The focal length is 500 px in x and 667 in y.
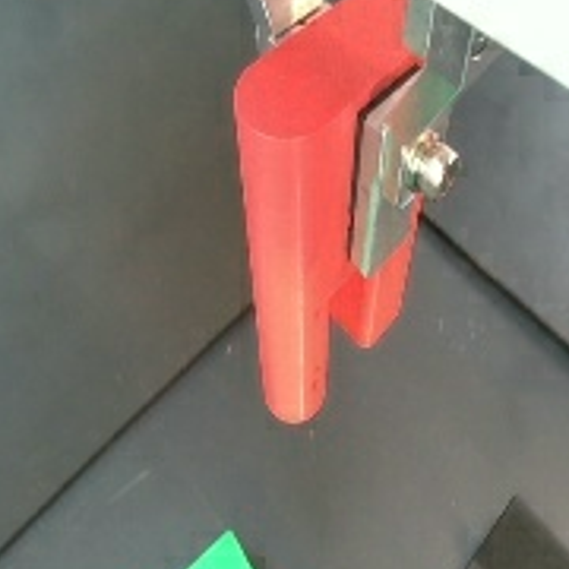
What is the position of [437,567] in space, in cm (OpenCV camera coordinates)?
(9.7, 13.4, 30.3)

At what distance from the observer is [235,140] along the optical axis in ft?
1.219

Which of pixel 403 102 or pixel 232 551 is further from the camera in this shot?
pixel 232 551

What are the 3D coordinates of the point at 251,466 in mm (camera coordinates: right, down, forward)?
(-22, 93, 335)

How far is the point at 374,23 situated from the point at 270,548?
25.3cm

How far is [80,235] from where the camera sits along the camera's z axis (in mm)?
321

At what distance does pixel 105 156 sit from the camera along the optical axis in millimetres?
326

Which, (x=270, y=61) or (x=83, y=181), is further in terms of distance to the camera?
(x=83, y=181)

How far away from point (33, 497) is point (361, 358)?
23.3 cm

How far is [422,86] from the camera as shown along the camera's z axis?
11.8 cm

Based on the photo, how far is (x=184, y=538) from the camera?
1.033ft

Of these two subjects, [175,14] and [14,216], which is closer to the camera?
[14,216]

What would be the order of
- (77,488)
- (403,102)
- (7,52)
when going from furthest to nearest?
1. (77,488)
2. (7,52)
3. (403,102)

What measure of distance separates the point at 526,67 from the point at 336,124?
0.331 m

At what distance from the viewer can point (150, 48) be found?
0.337 metres

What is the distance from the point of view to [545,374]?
36.1 cm

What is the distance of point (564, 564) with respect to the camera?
26.9 centimetres

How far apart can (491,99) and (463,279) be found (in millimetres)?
111

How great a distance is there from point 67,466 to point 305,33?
276mm

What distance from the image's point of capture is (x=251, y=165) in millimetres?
128

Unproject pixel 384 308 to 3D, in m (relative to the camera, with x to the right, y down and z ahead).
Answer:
(0.038, 0.007, 0.186)

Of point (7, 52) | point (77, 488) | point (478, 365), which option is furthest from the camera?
point (478, 365)

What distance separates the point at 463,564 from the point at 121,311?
254 millimetres
